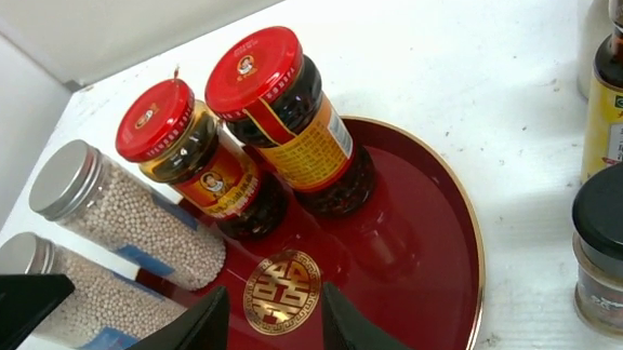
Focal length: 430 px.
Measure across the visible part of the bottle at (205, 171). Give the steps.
True size ≈ 14.0 cm
Edges: (135, 101), (266, 232)
Apparent size = √((266 - 135)² + (232 - 101)²) = 185 px
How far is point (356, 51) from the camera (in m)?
0.424
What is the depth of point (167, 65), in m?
0.639
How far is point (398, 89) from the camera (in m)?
0.372
